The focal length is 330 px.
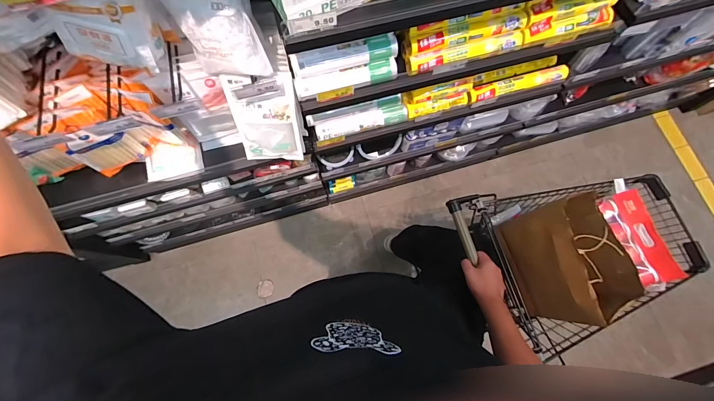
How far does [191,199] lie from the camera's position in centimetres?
116.8

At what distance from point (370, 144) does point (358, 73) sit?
0.496 metres

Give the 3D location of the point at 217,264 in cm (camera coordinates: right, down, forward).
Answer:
(-69.6, 31.9, 162.8)

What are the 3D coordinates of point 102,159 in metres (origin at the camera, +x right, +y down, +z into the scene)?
(-0.706, -0.113, 0.905)

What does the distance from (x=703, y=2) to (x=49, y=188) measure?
177.3 cm

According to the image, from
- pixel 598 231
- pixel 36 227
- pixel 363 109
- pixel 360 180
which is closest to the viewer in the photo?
pixel 36 227

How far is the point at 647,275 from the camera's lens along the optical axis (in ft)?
3.320

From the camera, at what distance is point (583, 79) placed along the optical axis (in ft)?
3.839

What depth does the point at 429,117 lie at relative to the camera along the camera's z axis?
1.094 m

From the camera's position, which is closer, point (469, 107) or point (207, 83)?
point (207, 83)

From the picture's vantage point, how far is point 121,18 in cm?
57.5

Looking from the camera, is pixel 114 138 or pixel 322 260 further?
pixel 322 260

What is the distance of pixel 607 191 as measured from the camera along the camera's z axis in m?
1.061

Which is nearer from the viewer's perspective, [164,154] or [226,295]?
[164,154]

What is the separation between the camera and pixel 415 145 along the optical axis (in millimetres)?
1304

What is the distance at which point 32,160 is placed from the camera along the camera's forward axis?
915 mm

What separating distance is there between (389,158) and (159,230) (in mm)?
1013

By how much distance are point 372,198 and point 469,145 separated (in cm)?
55.6

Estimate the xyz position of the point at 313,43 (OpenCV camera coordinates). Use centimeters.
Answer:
(-8.6, -31.1, 64.5)

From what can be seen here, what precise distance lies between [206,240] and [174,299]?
36.4 centimetres

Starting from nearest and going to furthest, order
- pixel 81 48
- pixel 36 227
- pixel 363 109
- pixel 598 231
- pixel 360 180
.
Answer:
1. pixel 36 227
2. pixel 81 48
3. pixel 598 231
4. pixel 363 109
5. pixel 360 180

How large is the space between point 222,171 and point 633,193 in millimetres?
1280

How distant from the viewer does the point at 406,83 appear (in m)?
0.873
